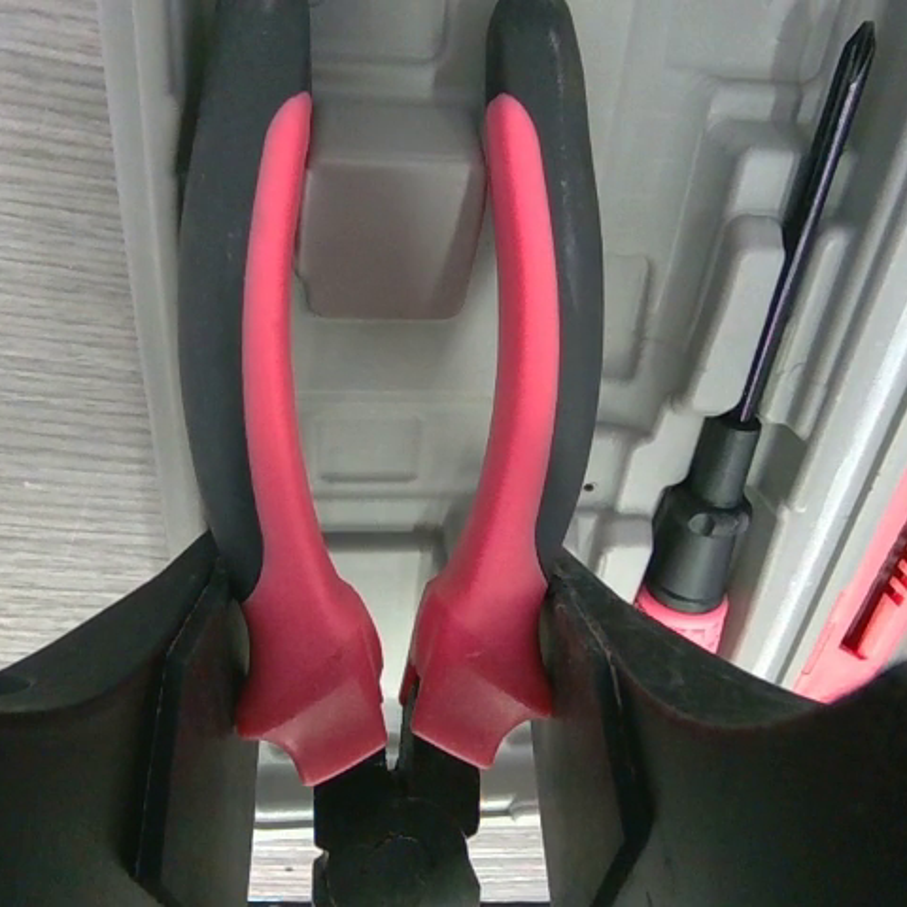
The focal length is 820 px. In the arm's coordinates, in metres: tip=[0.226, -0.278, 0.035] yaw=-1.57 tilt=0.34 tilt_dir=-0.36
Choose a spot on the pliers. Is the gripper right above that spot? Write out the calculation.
Pliers: at (471, 679)
Where the gripper would land: (402, 555)
Offset right in the image ≈ 0.006 m
Offset up in the image ≈ 0.007 m, ignoring height (the point only appears below the landing spot because of the viewpoint)
Image right, in the arm's axes = (cos(yaw), sin(yaw)) = (cos(-1.57), sin(-1.57)) = (0.001, -1.000)
Image up, in the arm's axes = (-sin(yaw), cos(yaw)) = (1.000, 0.001)
Move = offset right × image right + offset up × image up = 0.006 × (0.001, -1.000) + 0.007 × (1.000, 0.001) = (0.007, -0.006) m
Target = tip + move = (0.226, -0.278) + (0.007, -0.006) = (0.233, -0.284) m
Length of the move = √(0.007² + (-0.006)²) = 0.009 m
Lined up (within 0.02 m)? 0.009 < 0.02, so yes
